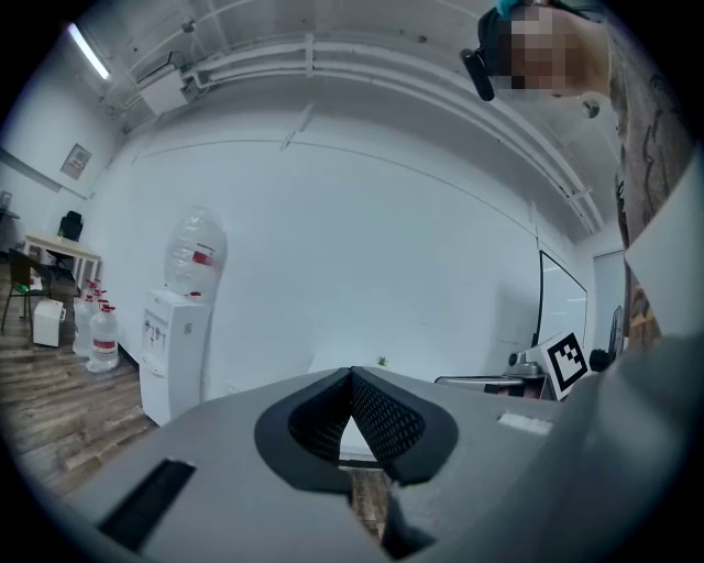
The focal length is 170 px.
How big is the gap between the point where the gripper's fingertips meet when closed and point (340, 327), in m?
0.836

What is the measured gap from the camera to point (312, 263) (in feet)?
3.139

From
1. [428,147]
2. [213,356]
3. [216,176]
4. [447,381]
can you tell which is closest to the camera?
[447,381]

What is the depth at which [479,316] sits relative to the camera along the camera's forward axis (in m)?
0.993

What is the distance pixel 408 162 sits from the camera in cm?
113.0

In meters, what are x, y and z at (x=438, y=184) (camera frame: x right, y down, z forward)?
(0.694, -0.785, 1.121)

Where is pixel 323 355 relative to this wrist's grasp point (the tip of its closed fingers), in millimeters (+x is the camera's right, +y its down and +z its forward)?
(-162, 364, 778)

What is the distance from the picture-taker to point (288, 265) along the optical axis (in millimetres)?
944

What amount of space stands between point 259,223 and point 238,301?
1.685ft

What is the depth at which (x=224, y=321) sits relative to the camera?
86.6cm

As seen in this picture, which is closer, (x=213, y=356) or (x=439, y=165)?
(x=213, y=356)

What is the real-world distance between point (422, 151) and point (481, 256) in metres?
1.033

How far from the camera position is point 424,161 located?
3.772ft

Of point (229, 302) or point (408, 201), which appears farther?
point (408, 201)

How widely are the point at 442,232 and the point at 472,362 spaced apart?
0.942 meters

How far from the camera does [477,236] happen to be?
1082mm

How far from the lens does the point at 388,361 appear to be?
2.987 feet

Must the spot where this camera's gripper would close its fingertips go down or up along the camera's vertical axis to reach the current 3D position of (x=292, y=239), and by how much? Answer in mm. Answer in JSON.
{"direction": "up", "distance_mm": 319}

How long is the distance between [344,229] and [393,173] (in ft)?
2.018

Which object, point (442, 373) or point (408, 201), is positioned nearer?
point (442, 373)

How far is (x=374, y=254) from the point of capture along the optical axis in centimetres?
99.3

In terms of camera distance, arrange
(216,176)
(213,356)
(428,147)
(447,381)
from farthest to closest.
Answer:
(428,147)
(216,176)
(213,356)
(447,381)

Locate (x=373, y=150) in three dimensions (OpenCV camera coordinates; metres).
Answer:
(0.178, -1.065, 1.120)

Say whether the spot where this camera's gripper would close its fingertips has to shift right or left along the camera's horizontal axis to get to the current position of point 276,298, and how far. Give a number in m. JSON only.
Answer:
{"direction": "left", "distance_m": 0.441}

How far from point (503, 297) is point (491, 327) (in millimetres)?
270

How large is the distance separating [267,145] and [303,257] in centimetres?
108.0

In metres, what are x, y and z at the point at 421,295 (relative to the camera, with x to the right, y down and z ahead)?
(0.438, 0.080, 0.980)
